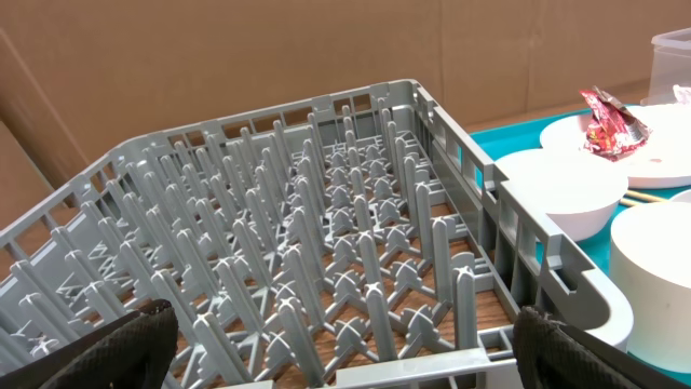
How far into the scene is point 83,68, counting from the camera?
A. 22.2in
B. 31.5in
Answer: A
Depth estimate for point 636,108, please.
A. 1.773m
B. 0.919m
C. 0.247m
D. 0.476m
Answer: D
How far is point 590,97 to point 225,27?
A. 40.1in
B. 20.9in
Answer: B
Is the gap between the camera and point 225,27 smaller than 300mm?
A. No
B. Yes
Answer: A
